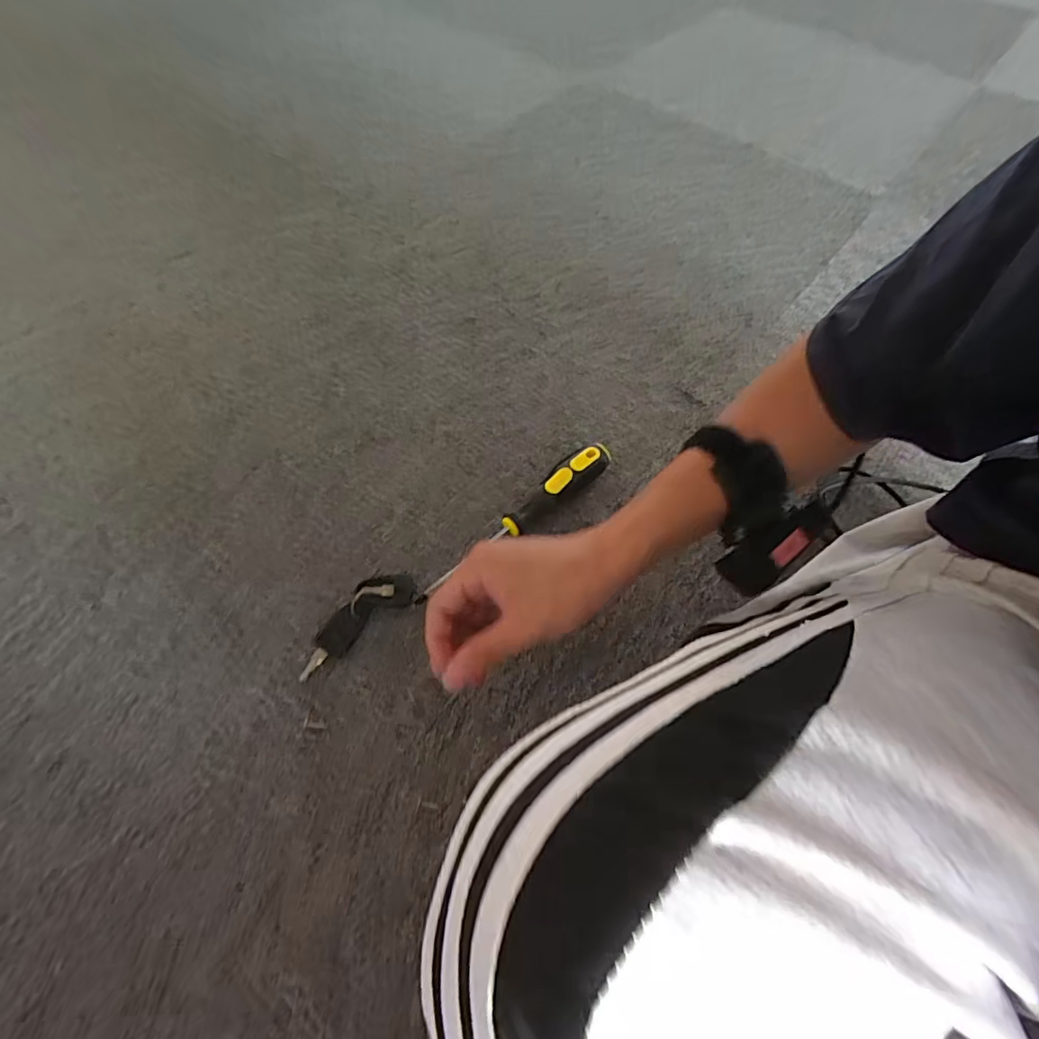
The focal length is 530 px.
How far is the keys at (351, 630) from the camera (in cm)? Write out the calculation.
Edges: (299, 676), (417, 589)
Physical span across the view ~ 11.1 cm
Apparent span = sqrt((417 - 299)**2 + (676 - 589)**2) = 147 px
Distance = focal length * physical span / apparent span = 530 * 11.1 / 147 = 40.0 cm
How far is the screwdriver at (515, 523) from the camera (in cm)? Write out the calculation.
Edges: (419, 594), (610, 452)
Physical span across the view ~ 19.2 cm
Apparent span = sqrt((610 - 419)**2 + (594 - 452)**2) = 238 px
Distance = focal length * physical span / apparent span = 530 * 19.2 / 238 = 42.8 cm
